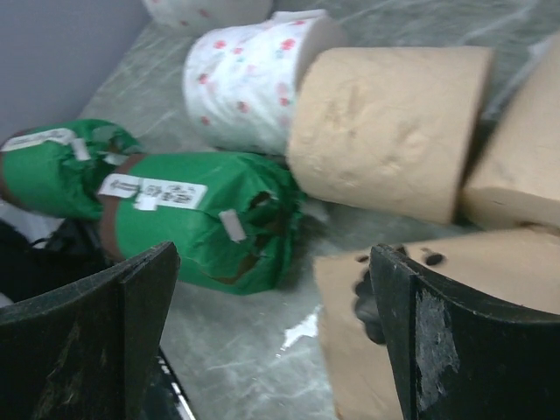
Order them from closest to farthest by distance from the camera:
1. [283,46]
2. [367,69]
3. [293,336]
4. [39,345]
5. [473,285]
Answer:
[39,345] < [473,285] < [367,69] < [283,46] < [293,336]

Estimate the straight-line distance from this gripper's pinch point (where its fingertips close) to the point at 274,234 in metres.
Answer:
0.112

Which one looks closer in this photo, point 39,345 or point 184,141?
point 39,345

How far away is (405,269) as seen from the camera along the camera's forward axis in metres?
0.105

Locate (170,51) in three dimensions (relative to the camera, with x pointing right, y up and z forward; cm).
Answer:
(-16.7, 22.5, 49.1)

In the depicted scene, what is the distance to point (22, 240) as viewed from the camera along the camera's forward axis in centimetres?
32.9

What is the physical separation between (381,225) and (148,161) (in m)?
0.195

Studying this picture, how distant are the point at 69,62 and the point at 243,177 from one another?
46.4cm

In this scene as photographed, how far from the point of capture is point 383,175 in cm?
20.5

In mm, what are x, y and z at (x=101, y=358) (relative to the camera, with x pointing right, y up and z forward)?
(-48, -39, 89)

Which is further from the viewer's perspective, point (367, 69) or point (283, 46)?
point (283, 46)

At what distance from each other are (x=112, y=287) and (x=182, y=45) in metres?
0.470

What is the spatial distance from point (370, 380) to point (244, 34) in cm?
25.4

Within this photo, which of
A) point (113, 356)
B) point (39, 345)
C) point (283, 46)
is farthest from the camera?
point (283, 46)

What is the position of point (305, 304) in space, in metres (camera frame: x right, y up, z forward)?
(0.016, -0.082, 0.289)

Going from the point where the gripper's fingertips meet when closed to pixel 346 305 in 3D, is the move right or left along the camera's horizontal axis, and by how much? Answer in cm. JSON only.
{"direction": "right", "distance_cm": 3.3}

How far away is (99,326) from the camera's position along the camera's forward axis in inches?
3.46

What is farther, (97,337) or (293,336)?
(293,336)

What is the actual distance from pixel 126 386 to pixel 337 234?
21.6 cm

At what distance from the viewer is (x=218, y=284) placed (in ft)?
0.799

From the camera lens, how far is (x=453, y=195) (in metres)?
0.190

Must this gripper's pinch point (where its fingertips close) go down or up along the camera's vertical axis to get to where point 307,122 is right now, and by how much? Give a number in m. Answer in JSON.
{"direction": "up", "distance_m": 0.072}

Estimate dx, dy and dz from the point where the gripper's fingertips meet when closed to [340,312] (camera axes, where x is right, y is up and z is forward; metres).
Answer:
(0.030, -0.036, 0.023)

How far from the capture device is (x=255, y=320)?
1.002 feet

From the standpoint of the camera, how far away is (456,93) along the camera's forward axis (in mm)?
183

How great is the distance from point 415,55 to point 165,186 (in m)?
0.186

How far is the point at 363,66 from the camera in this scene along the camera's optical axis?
0.698 feet
